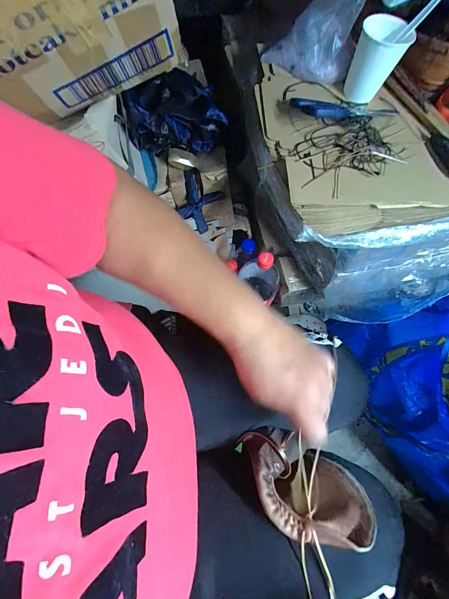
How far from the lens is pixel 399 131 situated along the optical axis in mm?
449

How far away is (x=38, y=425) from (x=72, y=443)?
1.9cm

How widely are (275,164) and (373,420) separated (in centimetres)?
54.6

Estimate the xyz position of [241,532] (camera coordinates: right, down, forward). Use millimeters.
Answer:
(16, 221, 278)

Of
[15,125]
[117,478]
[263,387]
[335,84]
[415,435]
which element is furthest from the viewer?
[415,435]

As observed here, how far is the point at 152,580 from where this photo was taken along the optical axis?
176 mm

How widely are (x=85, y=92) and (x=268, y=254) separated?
0.365 meters

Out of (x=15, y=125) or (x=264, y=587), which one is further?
(x=264, y=587)

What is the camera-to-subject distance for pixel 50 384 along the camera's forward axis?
141mm

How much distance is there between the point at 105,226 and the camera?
0.814ft

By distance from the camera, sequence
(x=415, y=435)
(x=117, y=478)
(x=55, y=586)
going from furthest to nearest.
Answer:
(x=415, y=435) → (x=117, y=478) → (x=55, y=586)

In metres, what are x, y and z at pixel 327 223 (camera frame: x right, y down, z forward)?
(0.147, -0.109, 0.418)

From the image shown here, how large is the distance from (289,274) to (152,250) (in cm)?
43.8

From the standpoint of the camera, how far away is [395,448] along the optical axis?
61.8 cm

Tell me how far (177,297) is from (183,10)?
2.293 ft

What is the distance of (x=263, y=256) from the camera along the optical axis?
54.3cm

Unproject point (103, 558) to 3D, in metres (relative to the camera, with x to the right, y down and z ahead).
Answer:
(-0.061, 0.130, 0.147)

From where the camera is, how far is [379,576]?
0.937 feet

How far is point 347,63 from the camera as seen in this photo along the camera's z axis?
44.8 centimetres

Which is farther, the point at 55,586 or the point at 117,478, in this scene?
the point at 117,478

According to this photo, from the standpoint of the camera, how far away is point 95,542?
0.145m

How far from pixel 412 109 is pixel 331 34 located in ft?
0.558

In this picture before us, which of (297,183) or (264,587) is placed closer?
(264,587)
